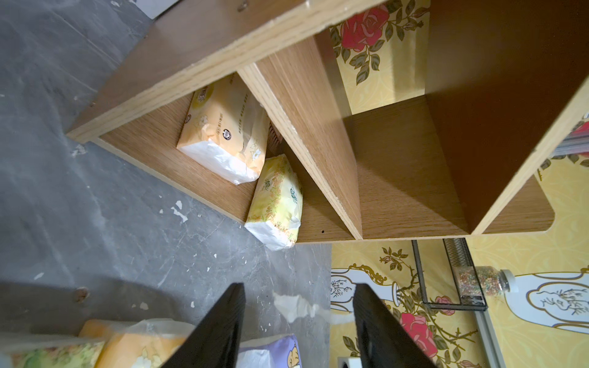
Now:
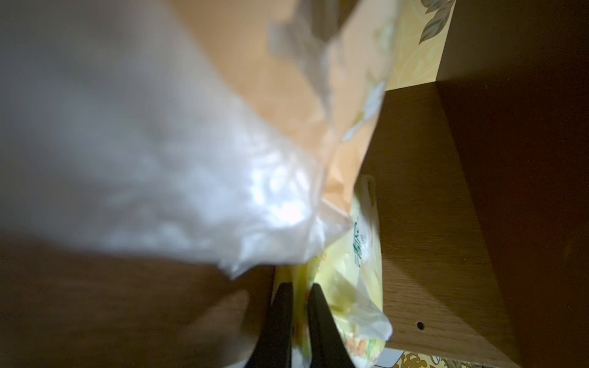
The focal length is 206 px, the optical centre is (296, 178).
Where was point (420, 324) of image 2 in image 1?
[322, 231]
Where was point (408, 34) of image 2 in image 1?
[348, 81]
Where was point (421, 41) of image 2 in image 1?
[357, 84]
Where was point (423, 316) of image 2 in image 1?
[324, 228]
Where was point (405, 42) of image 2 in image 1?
[347, 85]
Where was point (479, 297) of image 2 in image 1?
hidden
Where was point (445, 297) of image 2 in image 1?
[333, 219]
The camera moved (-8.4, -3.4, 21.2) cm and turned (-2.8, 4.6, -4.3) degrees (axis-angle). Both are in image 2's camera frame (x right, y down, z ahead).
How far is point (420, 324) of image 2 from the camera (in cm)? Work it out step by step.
Match in image 1: (322, 231)
Lens distortion: small, but non-square pixels can throw off triangulation
Depth by eye ≈ 16.0 cm
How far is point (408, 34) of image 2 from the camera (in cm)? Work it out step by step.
Match in image 1: (348, 81)
Lens distortion: small, but non-square pixels can throw off triangulation
Depth by eye ≈ 37.7 cm
